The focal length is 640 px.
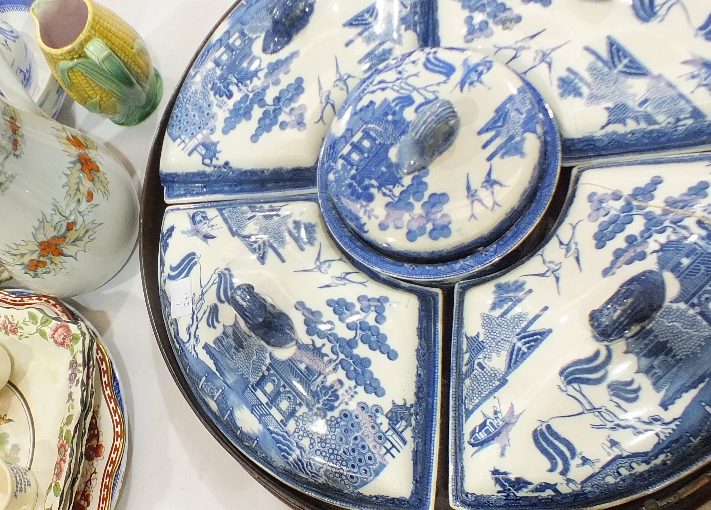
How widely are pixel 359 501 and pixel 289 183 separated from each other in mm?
349

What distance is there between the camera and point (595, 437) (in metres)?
0.56

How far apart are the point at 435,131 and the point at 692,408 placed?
32 centimetres

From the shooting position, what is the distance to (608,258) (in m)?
0.58

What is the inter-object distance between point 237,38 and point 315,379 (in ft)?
1.32

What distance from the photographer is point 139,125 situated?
97 centimetres

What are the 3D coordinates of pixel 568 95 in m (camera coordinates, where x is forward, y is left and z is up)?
(0.64, -0.21, 0.16)

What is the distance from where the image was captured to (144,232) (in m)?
0.82

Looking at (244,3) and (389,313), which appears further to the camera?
(244,3)

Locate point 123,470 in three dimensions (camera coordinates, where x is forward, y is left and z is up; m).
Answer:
(0.82, 0.30, -0.28)

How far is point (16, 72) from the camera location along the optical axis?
91 cm

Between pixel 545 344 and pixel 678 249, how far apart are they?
138 millimetres

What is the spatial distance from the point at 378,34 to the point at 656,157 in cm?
31

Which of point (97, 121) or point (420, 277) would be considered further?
point (97, 121)

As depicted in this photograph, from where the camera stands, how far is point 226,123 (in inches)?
28.5

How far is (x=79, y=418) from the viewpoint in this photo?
779mm

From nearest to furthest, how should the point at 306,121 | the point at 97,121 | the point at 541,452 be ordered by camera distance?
the point at 541,452, the point at 306,121, the point at 97,121

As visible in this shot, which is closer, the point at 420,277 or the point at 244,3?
the point at 420,277

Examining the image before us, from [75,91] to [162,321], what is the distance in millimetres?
341

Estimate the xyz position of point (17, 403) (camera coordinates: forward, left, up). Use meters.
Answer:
(0.85, 0.46, -0.20)

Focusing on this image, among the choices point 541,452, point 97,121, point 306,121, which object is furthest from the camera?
point 97,121

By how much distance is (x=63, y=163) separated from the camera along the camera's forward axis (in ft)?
2.43

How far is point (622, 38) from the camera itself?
63cm
